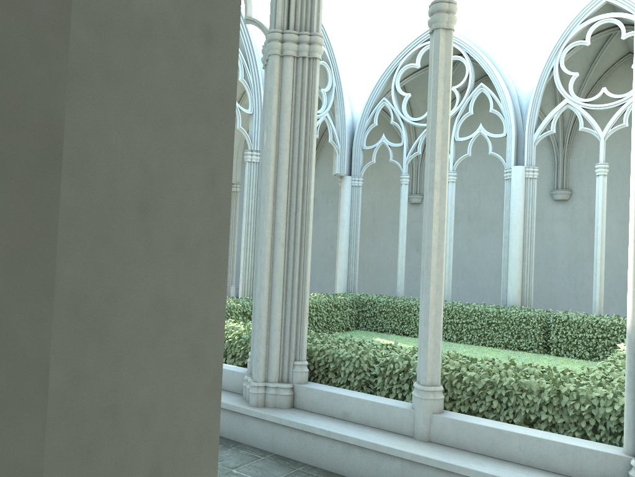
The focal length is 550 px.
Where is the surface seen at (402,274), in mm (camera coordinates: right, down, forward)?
(2182, 919, 14179)

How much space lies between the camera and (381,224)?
63.6ft

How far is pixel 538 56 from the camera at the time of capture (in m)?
13.3

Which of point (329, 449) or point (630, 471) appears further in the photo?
point (329, 449)

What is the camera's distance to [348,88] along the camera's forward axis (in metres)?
16.5

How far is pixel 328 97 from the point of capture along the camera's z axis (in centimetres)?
1429

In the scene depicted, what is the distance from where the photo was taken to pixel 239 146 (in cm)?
1777

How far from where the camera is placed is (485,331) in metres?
11.7

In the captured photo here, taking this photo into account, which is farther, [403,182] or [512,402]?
[403,182]

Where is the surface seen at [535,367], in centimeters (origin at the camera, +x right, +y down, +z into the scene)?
(203, 120, 513)

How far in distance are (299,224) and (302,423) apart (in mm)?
1869

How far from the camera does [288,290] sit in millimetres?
5438

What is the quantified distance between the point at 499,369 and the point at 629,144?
12.7 metres

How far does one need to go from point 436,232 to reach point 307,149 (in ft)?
5.32

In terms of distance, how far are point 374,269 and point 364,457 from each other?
49.3ft

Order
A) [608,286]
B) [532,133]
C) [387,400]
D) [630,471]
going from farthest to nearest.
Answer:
[608,286] → [532,133] → [387,400] → [630,471]

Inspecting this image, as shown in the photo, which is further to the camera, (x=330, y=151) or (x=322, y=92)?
(x=330, y=151)

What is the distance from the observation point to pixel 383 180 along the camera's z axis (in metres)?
19.4

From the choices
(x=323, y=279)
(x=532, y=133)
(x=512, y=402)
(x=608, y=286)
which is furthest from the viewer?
(x=323, y=279)

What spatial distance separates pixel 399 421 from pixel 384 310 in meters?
8.73

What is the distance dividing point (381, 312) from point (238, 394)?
8008 mm

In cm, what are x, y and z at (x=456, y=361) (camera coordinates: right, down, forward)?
(129, 114, 510)

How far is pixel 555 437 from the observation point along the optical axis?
4053 millimetres
